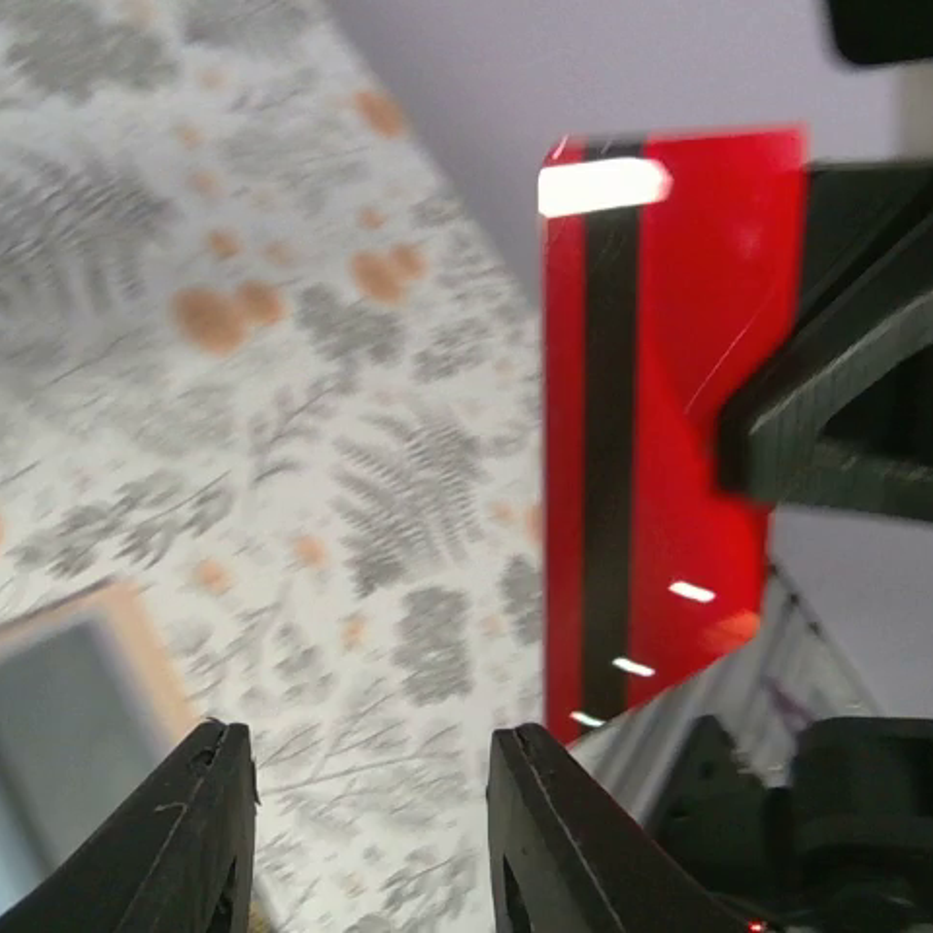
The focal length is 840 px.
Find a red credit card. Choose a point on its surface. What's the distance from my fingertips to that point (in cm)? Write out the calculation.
Where the fingertips would meet: at (375, 768), depth ≈ 9.5 cm
Red credit card: at (673, 224), depth ≈ 11.2 cm
Ahead = object depth - fingertip depth = 11.2 - 9.5 = 1.7 cm
Right of the fingertips ≈ 4.0 cm
Down from the fingertips ≈ -6.6 cm
Distance = √(ahead² + right² + down²) = √(1.7² + 4.0² + (-6.6)²) = 7.9 cm
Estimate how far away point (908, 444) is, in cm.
15.7
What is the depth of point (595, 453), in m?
0.116
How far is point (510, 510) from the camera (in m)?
0.522
